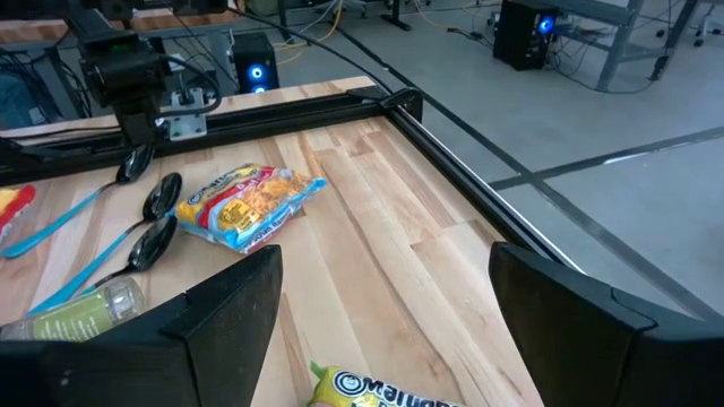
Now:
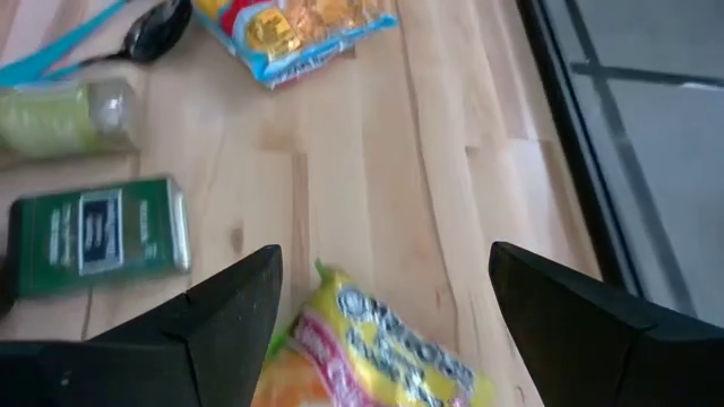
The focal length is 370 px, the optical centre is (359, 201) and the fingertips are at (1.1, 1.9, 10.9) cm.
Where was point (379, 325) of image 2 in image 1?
[378, 396]
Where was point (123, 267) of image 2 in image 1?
out of view
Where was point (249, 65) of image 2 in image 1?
[224, 242]
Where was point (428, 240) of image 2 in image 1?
[405, 323]
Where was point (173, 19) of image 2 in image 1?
[165, 230]
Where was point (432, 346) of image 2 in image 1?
[434, 401]
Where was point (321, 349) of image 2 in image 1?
out of view
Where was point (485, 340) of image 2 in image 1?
[491, 394]
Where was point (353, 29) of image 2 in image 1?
[296, 195]
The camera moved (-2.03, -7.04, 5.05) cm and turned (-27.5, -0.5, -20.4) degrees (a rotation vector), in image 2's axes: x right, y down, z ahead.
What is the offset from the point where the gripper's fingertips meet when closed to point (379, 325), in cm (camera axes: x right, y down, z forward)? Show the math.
Match in image 1: (378, 396)
Lens distortion: small
With the camera's turn undone = (378, 396) rotated by (27.5, 0.5, 20.4) degrees = (347, 202)
Shift in y = 202 - 325 = -123 px
Pixels from centre = 202 - 201 = 1 px
Depth = (focal length * move down - pixels from centre * move ahead) / shift = (370 * (-7.04) - 1 * 5.05) / (-123) = (-2604.8 - 5.05) / (-123) = -2609.85 / (-123) = 21.2 cm
Right of the camera = (x - centre x) * depth / focal length = (379 - 359) * 21.2 / 370 = 1.1 cm
Down from the camera = (y - centre y) * depth / focal length = (325 - 201) * 21.2 / 370 = 7.1 cm
Offset = (right, down, depth) - fingertips = (1.1, 7.1, 21.2) - (1.1, 1.9, 10.9) = (0.0, 5.2, 10.3) cm
Between the fingers? no
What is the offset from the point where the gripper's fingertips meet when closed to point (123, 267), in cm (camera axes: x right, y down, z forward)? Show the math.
Match in image 1: out of view, so can't triangulate
Estimated depth ≈ 19.9 cm
Right of the camera = (x - centre x) * depth / focal length = (123 - 359) * 19.9 / 370 = -12.7 cm
Down from the camera = (y - centre y) * depth / focal length = (267 - 201) * 19.9 / 370 = 3.5 cm
Offset = (right, down, depth) - fingertips = (-12.7, 3.5, 19.9) - (1.1, 1.9, 10.9) = (-13.8, 1.6, 9.0) cm
Between the fingers? no
